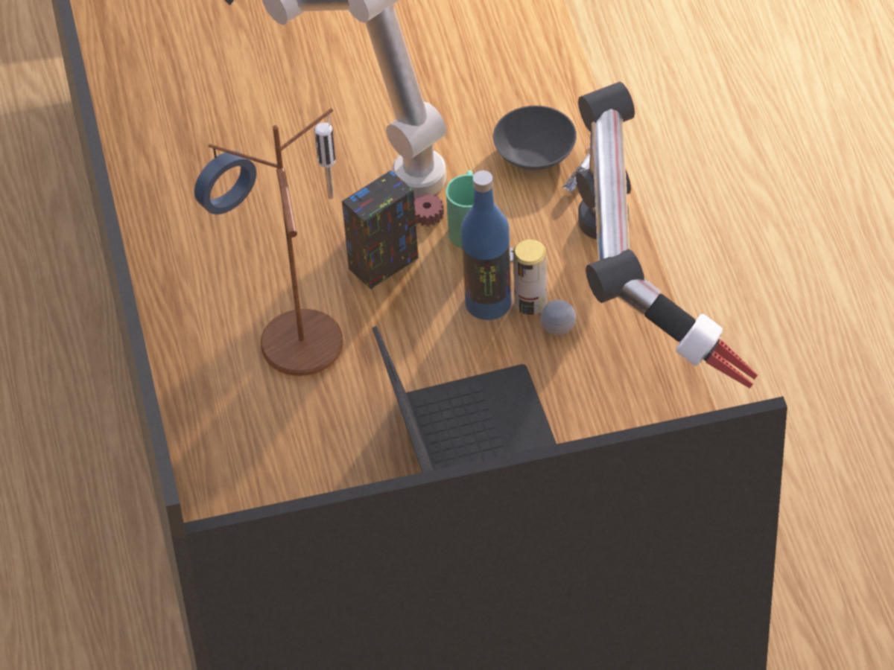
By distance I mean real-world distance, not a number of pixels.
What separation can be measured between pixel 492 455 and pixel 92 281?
1.508m

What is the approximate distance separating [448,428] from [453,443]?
3.0 centimetres

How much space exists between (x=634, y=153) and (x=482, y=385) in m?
1.443

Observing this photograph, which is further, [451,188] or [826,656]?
[826,656]

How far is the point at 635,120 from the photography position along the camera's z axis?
6.103 meters

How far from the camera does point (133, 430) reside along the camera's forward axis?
564.8cm

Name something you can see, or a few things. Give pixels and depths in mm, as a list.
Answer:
- gear (428, 209): 4940 mm
- bottle (486, 254): 4687 mm

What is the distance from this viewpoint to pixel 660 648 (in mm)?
4641

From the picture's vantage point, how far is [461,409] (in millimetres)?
4685

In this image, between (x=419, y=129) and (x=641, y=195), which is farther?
(x=641, y=195)

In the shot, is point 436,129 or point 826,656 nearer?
point 436,129

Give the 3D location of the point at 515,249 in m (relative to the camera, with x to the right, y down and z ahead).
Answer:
(0.109, -0.136, 4.730)

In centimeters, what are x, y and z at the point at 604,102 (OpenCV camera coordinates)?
(24.8, -36.6, 467.7)

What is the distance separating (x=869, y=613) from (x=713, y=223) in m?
0.961

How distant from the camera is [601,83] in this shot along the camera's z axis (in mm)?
6174

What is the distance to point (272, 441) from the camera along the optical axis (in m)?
4.675

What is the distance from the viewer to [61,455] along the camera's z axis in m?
5.617

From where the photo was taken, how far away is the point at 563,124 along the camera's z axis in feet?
16.546
